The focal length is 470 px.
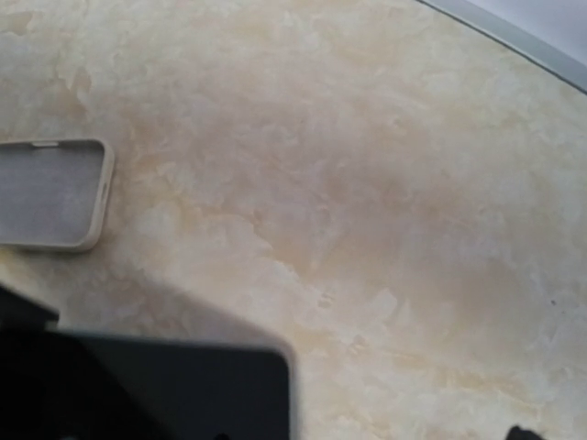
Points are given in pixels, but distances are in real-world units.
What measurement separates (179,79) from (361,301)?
19.3 centimetres

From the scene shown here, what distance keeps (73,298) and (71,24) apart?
22.8cm

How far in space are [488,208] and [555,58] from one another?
0.470ft

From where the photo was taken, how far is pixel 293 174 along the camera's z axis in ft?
0.91

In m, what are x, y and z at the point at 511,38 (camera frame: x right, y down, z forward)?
(0.163, -0.133, 0.310)

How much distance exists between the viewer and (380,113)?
28.8 cm

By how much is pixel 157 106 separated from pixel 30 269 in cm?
13.4

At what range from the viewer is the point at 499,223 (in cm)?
25.6

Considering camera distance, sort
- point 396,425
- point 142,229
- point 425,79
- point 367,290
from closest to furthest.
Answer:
point 396,425
point 367,290
point 142,229
point 425,79

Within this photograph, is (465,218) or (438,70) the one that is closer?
(465,218)

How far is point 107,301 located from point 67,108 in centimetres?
14.8

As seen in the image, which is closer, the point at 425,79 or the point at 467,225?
the point at 467,225

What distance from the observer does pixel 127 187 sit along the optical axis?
0.935 feet

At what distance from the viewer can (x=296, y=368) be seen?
23.8 centimetres

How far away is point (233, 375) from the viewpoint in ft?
0.77

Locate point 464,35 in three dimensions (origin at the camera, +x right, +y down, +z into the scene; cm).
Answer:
(12.4, -13.1, 30.7)

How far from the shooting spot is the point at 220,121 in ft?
0.97

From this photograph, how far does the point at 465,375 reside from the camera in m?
0.23

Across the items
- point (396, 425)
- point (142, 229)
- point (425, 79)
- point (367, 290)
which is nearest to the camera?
point (396, 425)

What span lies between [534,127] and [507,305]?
4.66 inches

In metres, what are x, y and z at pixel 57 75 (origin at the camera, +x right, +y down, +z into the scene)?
(-0.176, -0.110, 0.326)

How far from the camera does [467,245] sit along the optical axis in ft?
0.83

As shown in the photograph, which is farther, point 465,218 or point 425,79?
point 425,79
